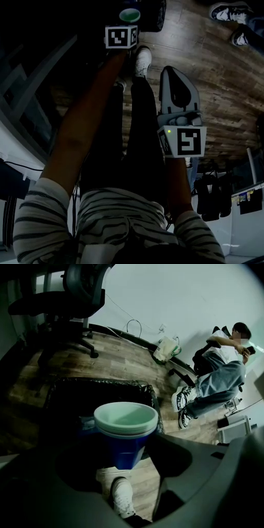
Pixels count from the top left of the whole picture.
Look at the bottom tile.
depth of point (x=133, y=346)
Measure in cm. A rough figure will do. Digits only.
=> 91
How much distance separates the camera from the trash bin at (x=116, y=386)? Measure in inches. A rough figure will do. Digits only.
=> 8
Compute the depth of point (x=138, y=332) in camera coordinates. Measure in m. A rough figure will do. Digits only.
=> 0.84
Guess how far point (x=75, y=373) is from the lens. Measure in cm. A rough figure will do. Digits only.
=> 44
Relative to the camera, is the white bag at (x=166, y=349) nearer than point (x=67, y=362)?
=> No.
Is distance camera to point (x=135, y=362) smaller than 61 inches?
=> Yes.
